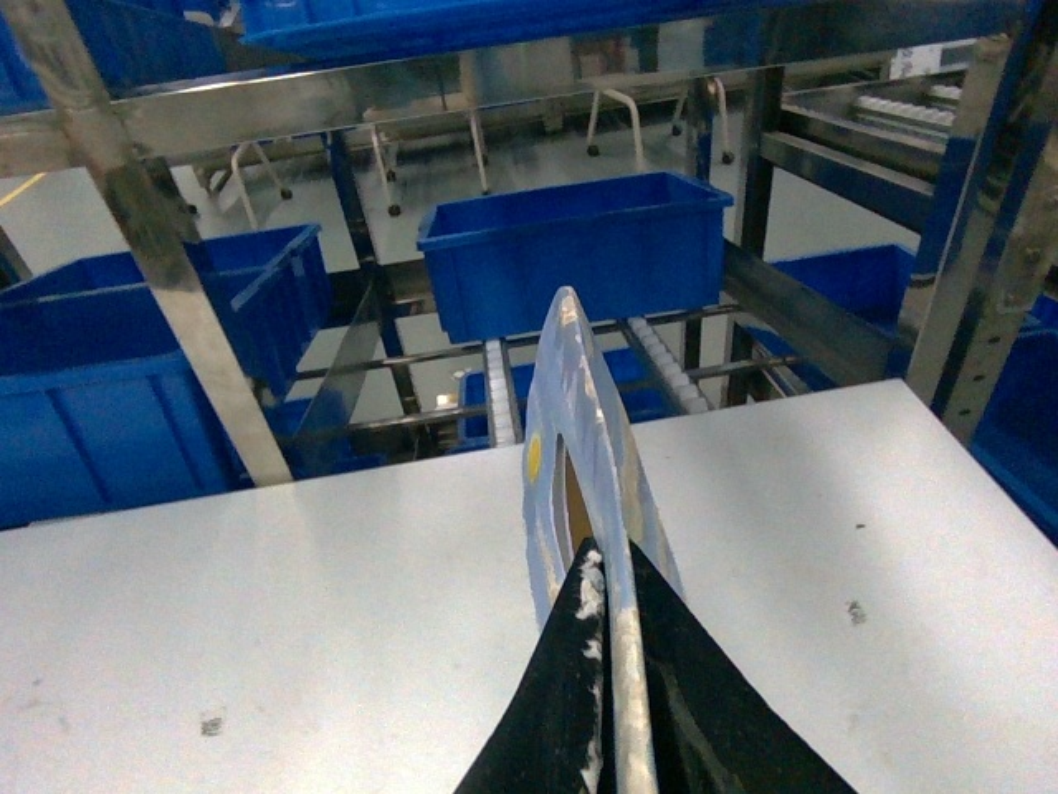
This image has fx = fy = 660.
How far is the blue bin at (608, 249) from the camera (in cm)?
99.4
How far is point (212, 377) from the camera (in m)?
0.551
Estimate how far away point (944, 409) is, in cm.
73.5
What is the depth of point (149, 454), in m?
0.669
